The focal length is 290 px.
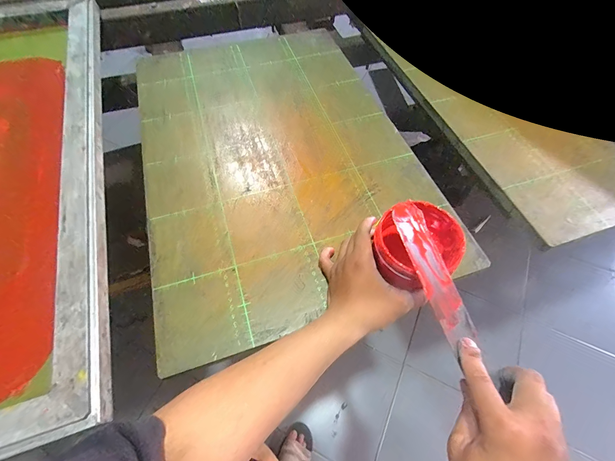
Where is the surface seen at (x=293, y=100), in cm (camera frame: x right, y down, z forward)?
(-2.5, -23.1, 52.3)

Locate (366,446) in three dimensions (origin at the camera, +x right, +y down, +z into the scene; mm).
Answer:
(206, 759, 1034)

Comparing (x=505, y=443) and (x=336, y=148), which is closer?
(x=505, y=443)

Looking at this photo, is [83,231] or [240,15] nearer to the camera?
[83,231]

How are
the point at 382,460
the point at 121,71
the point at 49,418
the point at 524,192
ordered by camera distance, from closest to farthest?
the point at 49,418 < the point at 524,192 < the point at 121,71 < the point at 382,460

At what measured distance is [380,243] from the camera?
31.1cm

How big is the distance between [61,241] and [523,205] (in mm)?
590

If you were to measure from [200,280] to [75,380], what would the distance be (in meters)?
0.143

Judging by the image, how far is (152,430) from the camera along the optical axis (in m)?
0.216

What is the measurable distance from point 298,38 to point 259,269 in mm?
523

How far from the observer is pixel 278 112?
0.507 metres

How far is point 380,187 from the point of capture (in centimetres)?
42.6

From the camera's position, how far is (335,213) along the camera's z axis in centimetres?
40.3

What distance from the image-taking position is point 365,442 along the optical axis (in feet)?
3.412

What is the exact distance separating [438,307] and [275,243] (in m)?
0.203

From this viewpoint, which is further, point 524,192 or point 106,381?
point 524,192

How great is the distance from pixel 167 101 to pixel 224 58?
0.530ft

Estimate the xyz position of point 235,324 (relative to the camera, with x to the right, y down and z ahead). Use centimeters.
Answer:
(-8.1, 10.5, 32.8)

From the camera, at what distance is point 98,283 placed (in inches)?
12.50

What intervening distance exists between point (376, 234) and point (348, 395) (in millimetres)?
1012

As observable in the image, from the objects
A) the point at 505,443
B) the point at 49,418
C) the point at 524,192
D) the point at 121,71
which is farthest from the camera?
the point at 121,71

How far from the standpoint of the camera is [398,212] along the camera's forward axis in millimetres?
298

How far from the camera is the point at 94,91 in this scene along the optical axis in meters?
0.453
